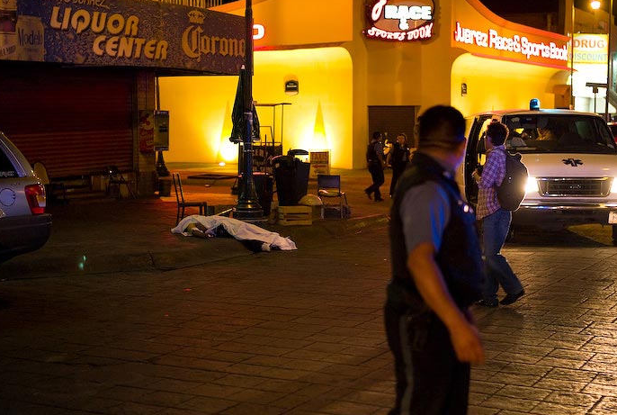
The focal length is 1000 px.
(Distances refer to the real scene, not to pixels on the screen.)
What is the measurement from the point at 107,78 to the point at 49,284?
34.0ft

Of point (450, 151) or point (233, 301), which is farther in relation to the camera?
point (233, 301)

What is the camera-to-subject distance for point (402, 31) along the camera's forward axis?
33479 millimetres

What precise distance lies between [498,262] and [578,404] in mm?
3512

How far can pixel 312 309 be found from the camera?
10.3 meters

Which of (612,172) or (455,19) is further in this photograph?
(455,19)

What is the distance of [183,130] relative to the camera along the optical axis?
3822 cm

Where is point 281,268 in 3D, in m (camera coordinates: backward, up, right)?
(-13.30, -0.81, -0.36)

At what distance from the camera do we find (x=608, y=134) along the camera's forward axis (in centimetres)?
1659

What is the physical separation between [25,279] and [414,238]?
361 inches

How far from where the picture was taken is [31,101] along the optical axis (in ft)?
64.2

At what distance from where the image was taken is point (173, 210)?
1968cm

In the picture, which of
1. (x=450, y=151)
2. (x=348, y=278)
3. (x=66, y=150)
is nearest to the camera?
(x=450, y=151)

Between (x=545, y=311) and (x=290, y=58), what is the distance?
87.3 feet

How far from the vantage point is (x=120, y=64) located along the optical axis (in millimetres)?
19860

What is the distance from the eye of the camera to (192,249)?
46.6ft

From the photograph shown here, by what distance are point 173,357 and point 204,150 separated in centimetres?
2997

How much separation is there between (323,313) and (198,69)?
1280 cm

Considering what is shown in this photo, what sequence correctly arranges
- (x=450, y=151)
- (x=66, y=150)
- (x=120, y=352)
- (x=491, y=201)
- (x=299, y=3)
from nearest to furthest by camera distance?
(x=450, y=151), (x=120, y=352), (x=491, y=201), (x=66, y=150), (x=299, y=3)

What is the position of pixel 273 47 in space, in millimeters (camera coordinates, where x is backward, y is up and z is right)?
(-35305, 5622, -1217)

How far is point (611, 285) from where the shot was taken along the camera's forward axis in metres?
11.7

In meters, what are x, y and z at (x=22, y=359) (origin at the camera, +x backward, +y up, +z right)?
(-8.04, -1.22, -2.30)

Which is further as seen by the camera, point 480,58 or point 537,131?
point 480,58
